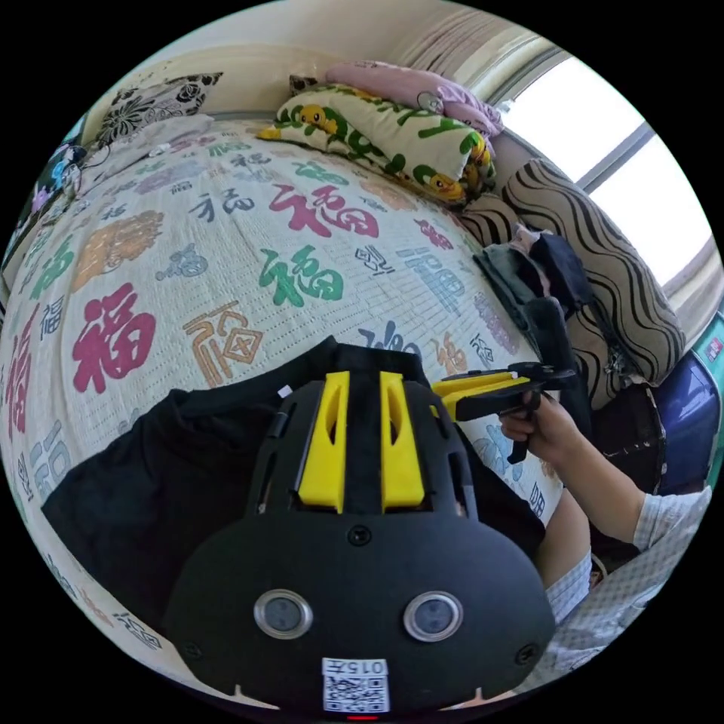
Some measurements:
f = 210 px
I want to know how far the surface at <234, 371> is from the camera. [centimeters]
21.7
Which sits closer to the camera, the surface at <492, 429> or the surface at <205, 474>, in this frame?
surface at <205, 474>
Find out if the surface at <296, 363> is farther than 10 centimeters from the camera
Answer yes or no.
yes
